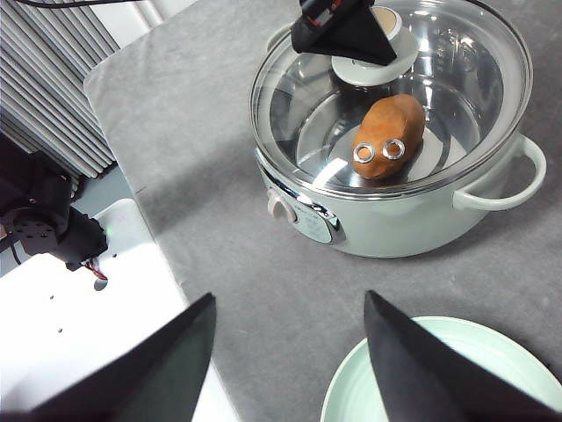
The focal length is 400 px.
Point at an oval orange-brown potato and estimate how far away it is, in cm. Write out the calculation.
Pixel: (388, 136)
Edge pixels: (362, 176), (414, 98)
Size in pixels = sqrt((414 - 362)^2 + (176 - 98)^2) = 94 px
Physical size: about 9.0 cm
Distance = focal length * physical size / size in pixels = 400 * 9.0 / 94 = 38.3 cm
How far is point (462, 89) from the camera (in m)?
0.402
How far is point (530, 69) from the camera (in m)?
0.315
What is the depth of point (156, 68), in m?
0.675
